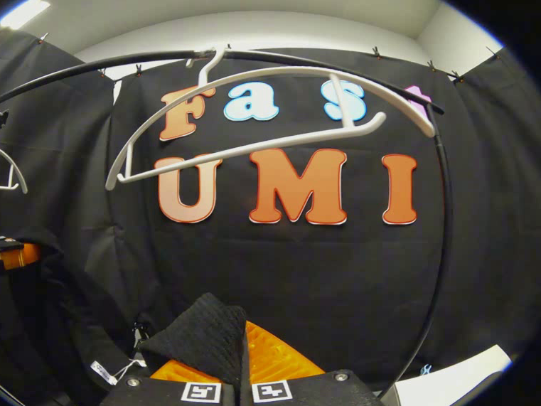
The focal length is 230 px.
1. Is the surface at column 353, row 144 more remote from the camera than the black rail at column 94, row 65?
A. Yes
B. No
A
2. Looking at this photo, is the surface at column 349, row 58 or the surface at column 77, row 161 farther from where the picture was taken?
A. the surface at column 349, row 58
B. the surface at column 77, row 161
A
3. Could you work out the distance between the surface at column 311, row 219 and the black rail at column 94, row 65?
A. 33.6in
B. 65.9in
A
